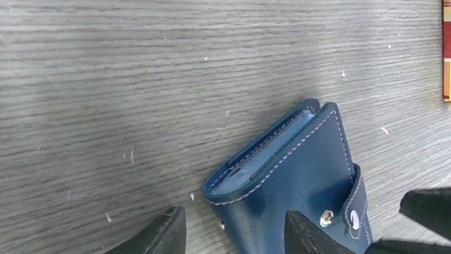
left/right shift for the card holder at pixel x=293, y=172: Right: 0.026m
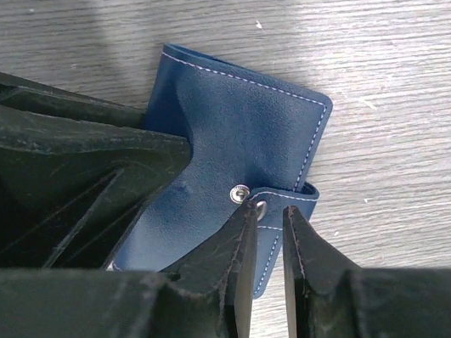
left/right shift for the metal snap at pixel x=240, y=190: Left: 0.013m
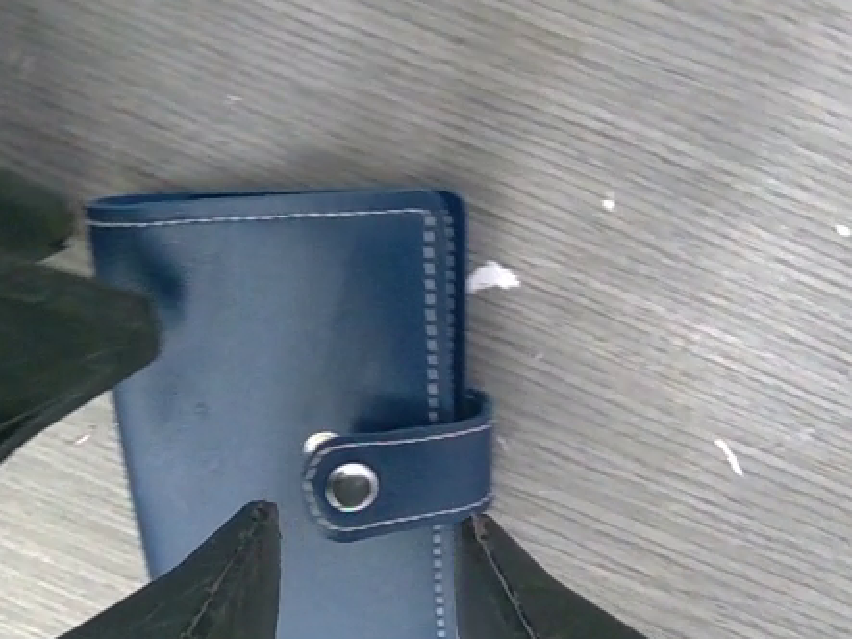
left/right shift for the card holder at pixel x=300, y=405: Left: 0.013m
